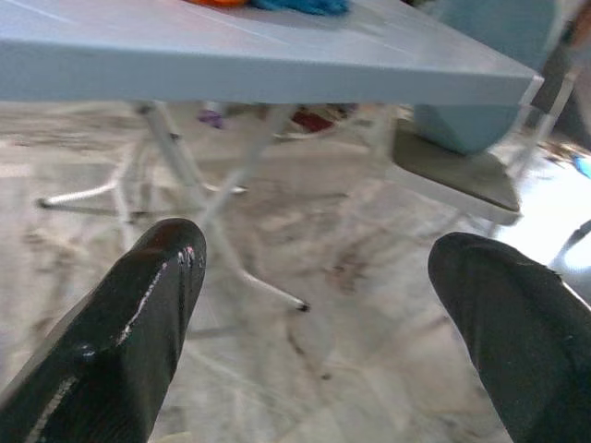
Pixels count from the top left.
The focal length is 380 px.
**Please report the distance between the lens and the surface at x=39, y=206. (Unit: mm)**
Depth: 1015 mm.

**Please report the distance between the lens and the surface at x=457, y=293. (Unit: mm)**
Depth: 92 mm.

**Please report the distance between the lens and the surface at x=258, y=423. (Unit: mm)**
Depth: 794 mm.

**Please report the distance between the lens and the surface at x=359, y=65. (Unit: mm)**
Depth: 338 mm.

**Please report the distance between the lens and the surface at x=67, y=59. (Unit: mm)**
Depth: 233 mm.

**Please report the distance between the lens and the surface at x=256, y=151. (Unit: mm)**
Depth: 670 mm.

